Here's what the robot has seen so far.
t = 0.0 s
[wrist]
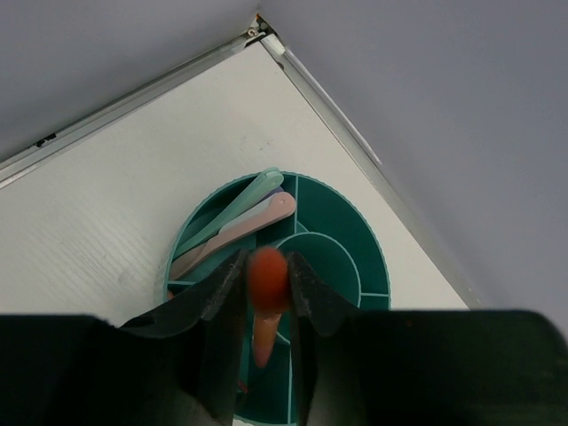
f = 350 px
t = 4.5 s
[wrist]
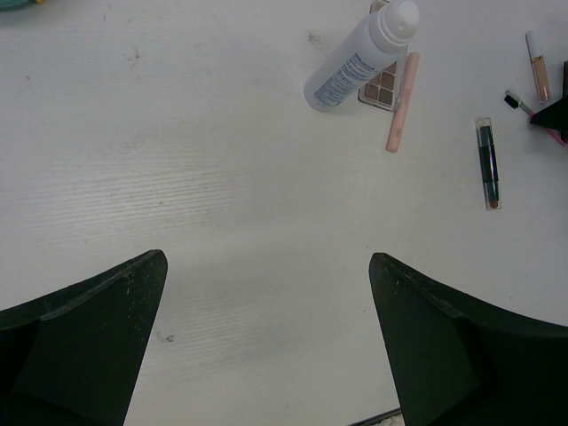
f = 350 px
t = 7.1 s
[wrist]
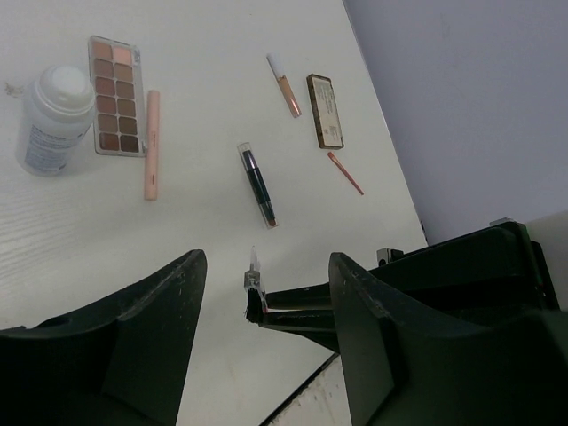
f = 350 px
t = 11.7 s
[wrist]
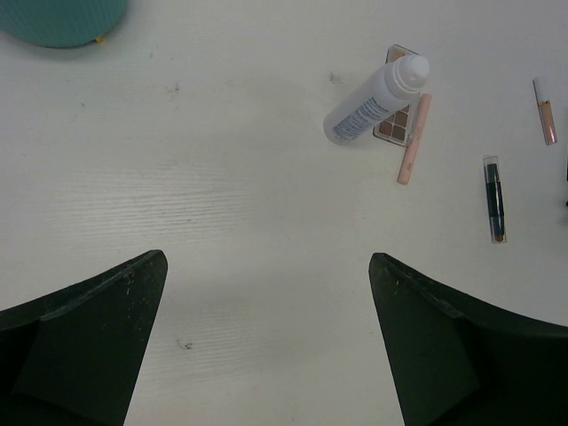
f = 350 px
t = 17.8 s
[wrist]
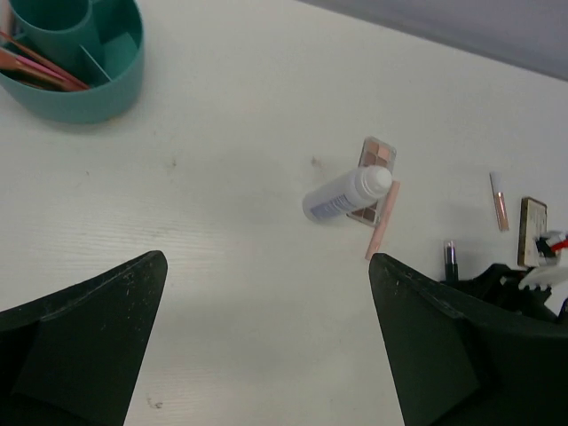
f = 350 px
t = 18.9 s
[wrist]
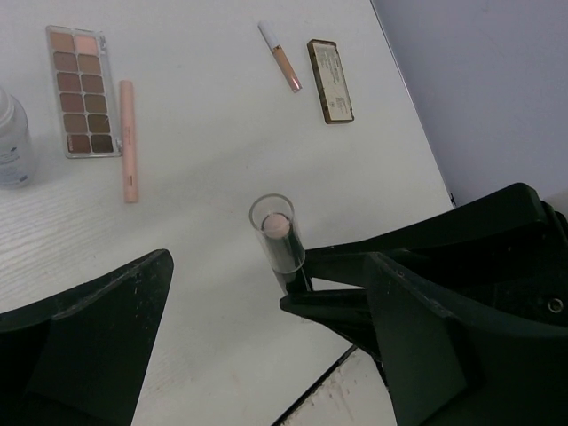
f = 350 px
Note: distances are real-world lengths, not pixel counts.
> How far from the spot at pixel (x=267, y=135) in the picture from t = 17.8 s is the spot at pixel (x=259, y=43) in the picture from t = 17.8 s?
5.5 inches
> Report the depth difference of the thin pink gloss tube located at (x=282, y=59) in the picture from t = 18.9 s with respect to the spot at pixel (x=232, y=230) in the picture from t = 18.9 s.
2.6 inches
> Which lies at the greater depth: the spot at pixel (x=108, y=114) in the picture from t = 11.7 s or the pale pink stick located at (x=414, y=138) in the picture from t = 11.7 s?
the pale pink stick located at (x=414, y=138) in the picture from t = 11.7 s
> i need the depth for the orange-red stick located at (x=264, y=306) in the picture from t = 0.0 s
4.9 inches
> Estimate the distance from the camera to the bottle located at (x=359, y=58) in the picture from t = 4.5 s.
11.2 inches
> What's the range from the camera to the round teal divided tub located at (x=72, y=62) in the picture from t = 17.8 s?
13.0 inches
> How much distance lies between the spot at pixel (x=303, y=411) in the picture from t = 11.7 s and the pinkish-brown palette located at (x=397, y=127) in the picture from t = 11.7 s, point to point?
14.2 inches
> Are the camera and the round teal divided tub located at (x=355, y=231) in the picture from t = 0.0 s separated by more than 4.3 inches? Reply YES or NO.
YES
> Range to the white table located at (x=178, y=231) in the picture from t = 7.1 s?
15.7 inches
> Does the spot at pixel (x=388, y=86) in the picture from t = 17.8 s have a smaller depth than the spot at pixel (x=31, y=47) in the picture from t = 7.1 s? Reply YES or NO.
NO
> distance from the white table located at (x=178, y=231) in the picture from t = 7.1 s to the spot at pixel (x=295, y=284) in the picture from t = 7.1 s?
7.3 inches
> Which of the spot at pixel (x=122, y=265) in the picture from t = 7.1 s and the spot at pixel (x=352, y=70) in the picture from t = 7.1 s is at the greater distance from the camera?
the spot at pixel (x=352, y=70) in the picture from t = 7.1 s
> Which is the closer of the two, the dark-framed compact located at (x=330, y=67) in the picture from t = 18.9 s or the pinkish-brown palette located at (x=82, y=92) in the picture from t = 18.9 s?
the pinkish-brown palette
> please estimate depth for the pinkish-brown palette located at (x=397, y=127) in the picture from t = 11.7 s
17.6 inches
